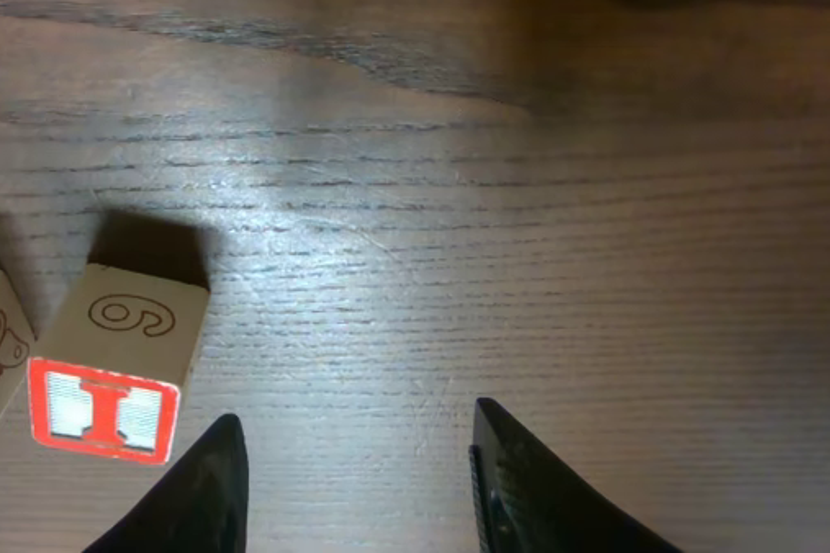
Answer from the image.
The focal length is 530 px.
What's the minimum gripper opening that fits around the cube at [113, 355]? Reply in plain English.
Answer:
About 3.0 centimetres.
